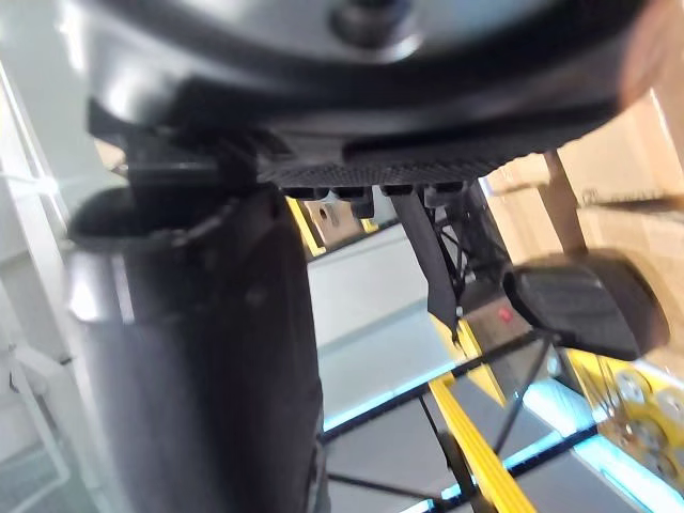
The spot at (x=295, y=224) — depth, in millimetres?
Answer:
Maybe 68 millimetres.
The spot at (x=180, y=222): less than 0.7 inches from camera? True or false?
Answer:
false
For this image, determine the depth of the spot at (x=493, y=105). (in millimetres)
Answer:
The depth is 50 millimetres.
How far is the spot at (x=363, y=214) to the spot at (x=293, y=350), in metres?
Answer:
I'd say 0.069 metres.
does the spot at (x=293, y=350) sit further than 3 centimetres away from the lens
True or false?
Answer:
true
